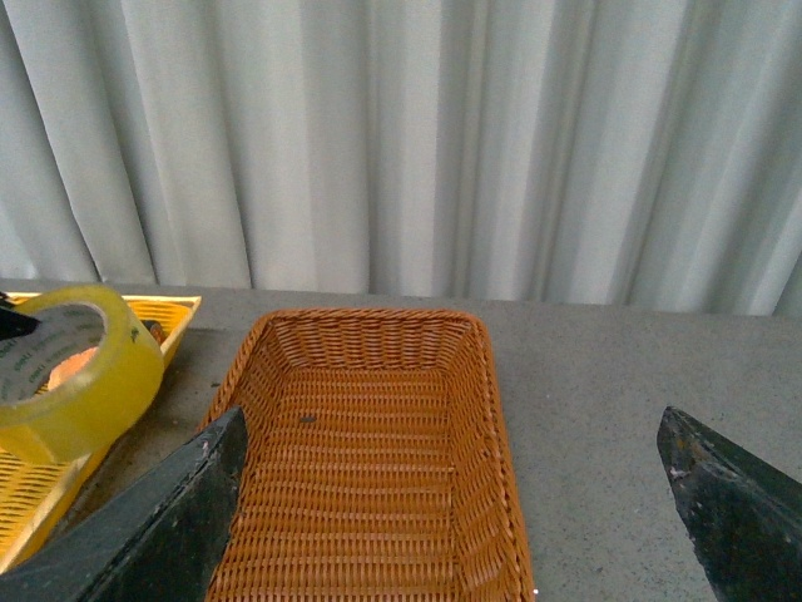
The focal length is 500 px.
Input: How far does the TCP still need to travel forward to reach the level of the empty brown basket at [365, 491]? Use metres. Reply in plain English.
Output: For the fingertips to be even with the empty brown basket at [365, 491], the arm must advance 0.196 metres.
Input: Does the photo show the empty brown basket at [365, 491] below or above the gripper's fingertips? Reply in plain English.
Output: In the photo, the empty brown basket at [365, 491] is below the gripper's fingertips.
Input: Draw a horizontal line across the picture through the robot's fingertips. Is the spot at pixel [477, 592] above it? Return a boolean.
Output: False.
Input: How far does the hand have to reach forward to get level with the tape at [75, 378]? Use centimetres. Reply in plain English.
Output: The remaining forward travel before the fingers are even with the tape at [75, 378] is 17.1 centimetres.
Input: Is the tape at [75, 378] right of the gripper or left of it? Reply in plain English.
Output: Relative to the gripper, the tape at [75, 378] is on the left.
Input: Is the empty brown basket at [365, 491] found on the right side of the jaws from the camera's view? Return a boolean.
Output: false
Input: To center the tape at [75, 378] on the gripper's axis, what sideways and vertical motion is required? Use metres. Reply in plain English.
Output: To line the gripper up with the tape at [75, 378] in its own frame, it should move 0.214 metres to the left and 0.125 metres down.
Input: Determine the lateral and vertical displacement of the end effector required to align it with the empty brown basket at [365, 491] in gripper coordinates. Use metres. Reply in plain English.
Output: The alignment correction needed for the empty brown basket at [365, 491] in gripper coordinates is 0.038 metres to the left and 0.258 metres down.
